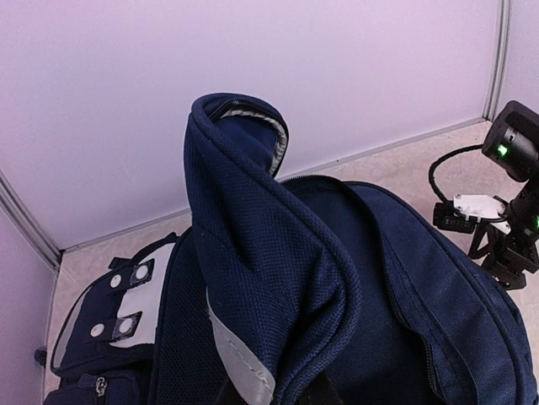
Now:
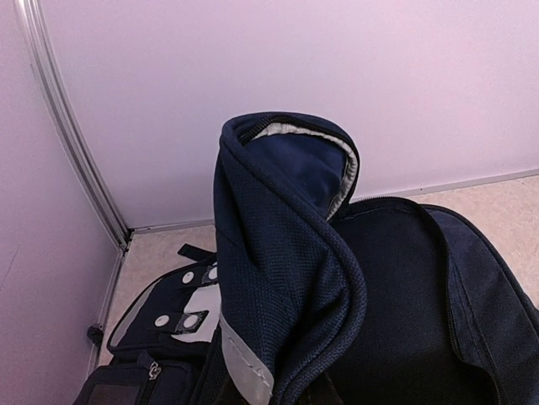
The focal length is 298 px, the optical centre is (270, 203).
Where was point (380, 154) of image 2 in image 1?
hidden
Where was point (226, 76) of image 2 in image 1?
[112, 86]
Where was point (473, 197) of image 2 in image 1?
[393, 159]
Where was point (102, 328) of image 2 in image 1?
[45, 350]
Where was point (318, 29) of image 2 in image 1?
[191, 21]
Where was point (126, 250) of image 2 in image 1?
[58, 271]
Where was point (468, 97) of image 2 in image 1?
[368, 59]
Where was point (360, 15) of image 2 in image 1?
out of view
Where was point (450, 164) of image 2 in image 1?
[362, 130]
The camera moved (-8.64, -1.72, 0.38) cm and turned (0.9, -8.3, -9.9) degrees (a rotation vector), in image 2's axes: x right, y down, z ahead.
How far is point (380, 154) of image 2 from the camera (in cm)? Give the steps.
Same point in image 1: hidden, so can't triangulate
Estimated depth ≈ 53.3 cm
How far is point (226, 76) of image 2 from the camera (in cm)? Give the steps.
Same point in image 1: (112, 86)
Lens distortion: too large to triangulate
Estimated depth ≈ 42.2 cm
